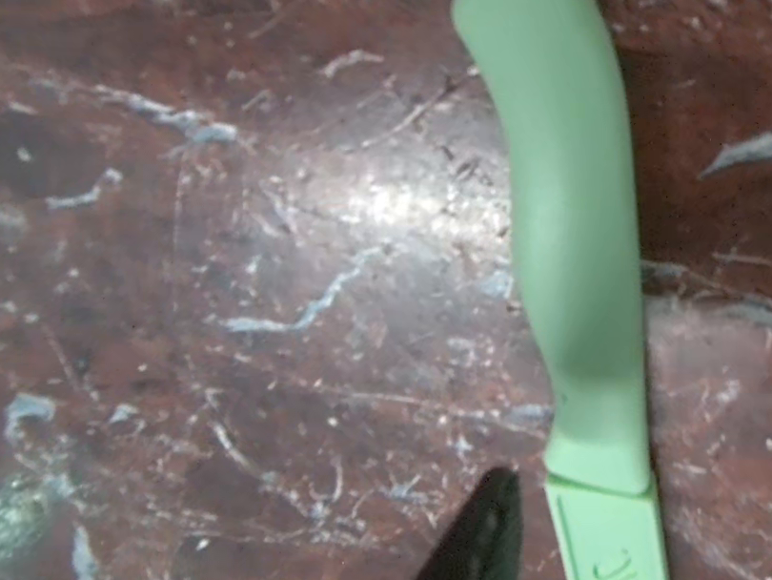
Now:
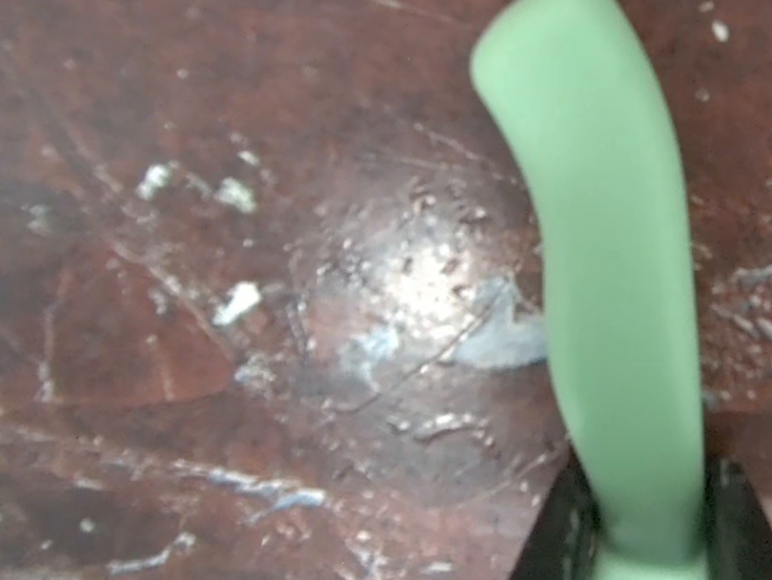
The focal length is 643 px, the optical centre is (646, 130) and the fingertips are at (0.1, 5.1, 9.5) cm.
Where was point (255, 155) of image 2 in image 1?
out of view
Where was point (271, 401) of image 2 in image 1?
[179, 18]
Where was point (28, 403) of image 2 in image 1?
out of view
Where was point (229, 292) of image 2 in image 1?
out of view
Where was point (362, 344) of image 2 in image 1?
out of view
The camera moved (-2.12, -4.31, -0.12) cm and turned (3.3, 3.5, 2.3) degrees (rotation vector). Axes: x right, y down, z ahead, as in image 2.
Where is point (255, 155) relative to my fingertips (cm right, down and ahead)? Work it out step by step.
Match in image 1: out of view, so can't triangulate
Depth: about 8.0 cm
Right of the camera = (x - centre x) * depth / focal length = (255 - 646) * 8.0 / 643 = -4.9 cm
Down from the camera = (y - centre y) * depth / focal length = (155 - 130) * 8.0 / 643 = 0.3 cm
From the fingertips = (right, down, depth) - fingertips = (-4.9, 0.3, 8.0) - (0.1, 5.1, 9.5) = (-5.0, -4.8, -1.5) cm
Between the fingers? no
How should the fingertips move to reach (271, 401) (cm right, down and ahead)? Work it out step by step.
Match in image 1: (179, 18)
Lens distortion: small
With the camera's turn undone = (179, 18) rotated by (-3.3, -3.5, -2.3) degrees = (117, 72)
Parallax in y = 72 - 401 = -329 px
Pixels from centre = 72 - 130 = -58 px
Depth = (focal length * move down - pixels from centre * move ahead) / parallax = (643 * (-4.31) - (-58) * (-0.12)) / (-329) = (-2771.33 - 6.96) / (-329) = -2778.29 / (-329) = 8.4 cm
Right of the camera: about -4.9 cm
Down from the camera: about 3.3 cm
From the fingertips = (right, down, depth) - fingertips = (-4.9, 3.3, 8.4) - (0.1, 5.1, 9.5) = (-5.0, -1.8, -1.1) cm
Between the fingers? no
